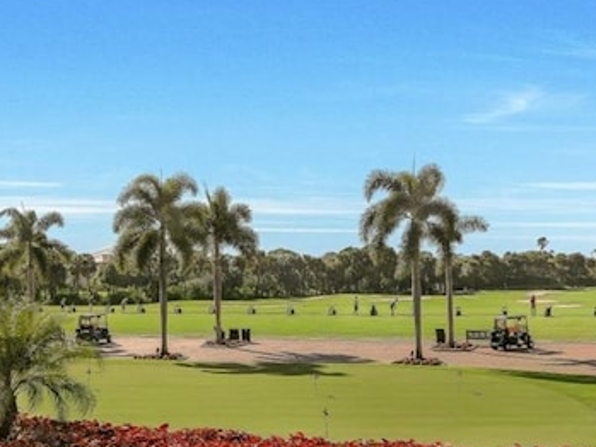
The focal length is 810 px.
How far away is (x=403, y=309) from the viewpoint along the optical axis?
76302 millimetres

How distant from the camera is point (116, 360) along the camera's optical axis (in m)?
33.6

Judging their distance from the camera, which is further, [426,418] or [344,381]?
[344,381]

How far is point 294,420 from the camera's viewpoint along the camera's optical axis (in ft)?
55.4

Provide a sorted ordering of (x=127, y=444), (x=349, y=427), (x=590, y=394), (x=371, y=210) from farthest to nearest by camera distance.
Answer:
(x=371, y=210) > (x=590, y=394) > (x=349, y=427) > (x=127, y=444)

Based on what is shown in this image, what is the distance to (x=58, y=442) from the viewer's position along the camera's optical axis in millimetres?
11284

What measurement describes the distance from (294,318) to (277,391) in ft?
136

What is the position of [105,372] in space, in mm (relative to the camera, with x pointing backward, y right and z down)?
(-28298, -6559, 5132)

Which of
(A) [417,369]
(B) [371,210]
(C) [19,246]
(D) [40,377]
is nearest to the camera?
(D) [40,377]

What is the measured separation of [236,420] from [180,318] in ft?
162

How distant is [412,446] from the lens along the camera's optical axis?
8704 millimetres

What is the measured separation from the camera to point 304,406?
1901 cm

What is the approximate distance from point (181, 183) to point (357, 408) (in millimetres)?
23889

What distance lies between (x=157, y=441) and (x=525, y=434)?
26.2 feet

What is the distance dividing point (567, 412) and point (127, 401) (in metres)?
10.8

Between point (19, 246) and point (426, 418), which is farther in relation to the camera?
point (19, 246)

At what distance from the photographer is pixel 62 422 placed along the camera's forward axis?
40.3 feet

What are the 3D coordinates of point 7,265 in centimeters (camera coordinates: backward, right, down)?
(-5510, -1890, 280)

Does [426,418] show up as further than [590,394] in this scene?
No

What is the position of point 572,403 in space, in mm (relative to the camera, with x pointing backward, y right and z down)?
(-19652, 6898, 4525)

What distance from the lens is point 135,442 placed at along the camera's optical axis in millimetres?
10233

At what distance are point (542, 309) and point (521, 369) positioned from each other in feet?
152

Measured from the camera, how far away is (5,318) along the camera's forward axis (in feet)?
41.5
